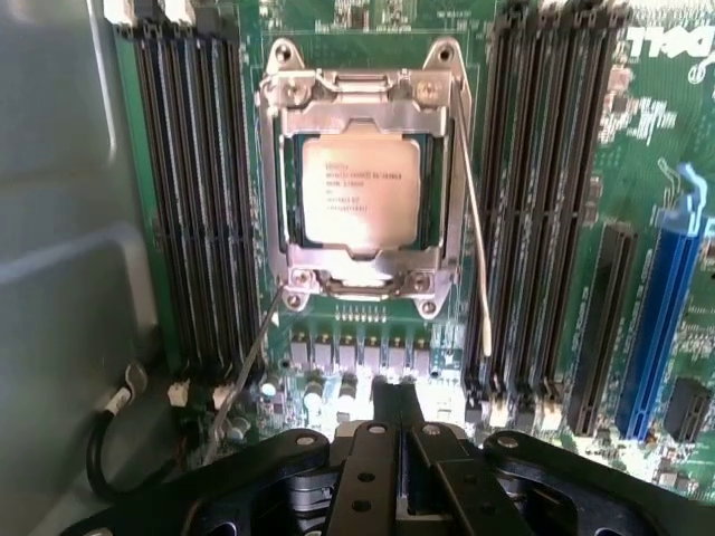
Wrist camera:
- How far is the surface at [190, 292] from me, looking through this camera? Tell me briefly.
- Roughly 18.8 cm.
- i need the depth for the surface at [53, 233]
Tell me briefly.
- Roughly 13.8 cm from the viewpoint.
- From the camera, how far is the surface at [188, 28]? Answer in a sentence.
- Its depth is about 14.0 cm.
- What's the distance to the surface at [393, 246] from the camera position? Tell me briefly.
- Looks like 16.6 cm.
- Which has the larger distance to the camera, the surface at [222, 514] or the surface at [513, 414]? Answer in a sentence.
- The surface at [513, 414] is further away.
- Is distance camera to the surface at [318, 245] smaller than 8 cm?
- No
